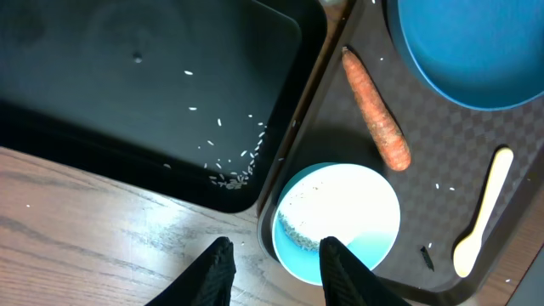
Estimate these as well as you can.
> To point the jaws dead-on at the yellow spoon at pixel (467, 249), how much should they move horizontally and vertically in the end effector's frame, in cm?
Right by 23.3 cm, down by 17.6 cm.
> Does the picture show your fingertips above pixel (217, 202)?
No.
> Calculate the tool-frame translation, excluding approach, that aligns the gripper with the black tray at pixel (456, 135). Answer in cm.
Right by 19.8 cm, down by 4.2 cm.
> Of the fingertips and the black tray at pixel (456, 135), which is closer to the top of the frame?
The black tray at pixel (456, 135).
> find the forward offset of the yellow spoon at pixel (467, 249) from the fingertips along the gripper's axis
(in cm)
Roughly 17.4 cm.
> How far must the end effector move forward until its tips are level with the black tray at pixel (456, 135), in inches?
Roughly 8.1 in.
